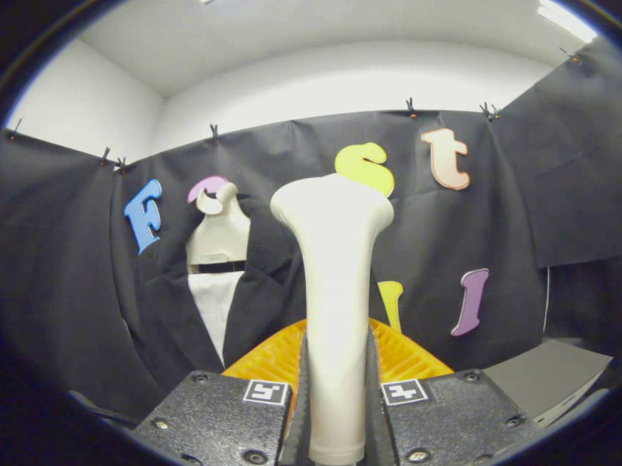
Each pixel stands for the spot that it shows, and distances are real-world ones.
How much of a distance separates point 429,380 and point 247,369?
0.072 meters

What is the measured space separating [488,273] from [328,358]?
88.2 cm

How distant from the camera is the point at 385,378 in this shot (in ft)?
0.250

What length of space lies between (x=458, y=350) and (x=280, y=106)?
1.606 metres

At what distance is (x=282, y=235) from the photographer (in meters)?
0.316

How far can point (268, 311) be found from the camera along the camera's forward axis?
0.262 meters

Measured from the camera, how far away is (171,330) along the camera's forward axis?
28.0 centimetres

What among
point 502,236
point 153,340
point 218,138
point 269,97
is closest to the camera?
point 153,340

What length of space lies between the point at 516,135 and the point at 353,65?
3.386 ft

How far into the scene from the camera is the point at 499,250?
0.698 m

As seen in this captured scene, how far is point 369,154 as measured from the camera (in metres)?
0.784

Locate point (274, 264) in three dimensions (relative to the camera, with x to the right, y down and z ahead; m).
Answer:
(-0.045, 0.044, 0.291)

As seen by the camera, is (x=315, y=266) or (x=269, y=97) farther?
(x=269, y=97)

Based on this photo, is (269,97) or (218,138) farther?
(269,97)

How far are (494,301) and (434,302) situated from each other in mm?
277

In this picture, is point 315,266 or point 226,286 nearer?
point 315,266

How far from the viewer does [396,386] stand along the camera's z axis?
0.064 meters

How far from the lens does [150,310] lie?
28.1cm

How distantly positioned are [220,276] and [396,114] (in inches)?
35.77

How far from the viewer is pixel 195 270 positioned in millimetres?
321

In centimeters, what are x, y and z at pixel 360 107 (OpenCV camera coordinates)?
(20.1, -63.6, 90.9)

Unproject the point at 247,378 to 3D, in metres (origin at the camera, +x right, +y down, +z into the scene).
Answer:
(-0.028, 0.067, 0.079)

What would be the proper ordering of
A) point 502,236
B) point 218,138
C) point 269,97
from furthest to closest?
point 269,97 → point 218,138 → point 502,236
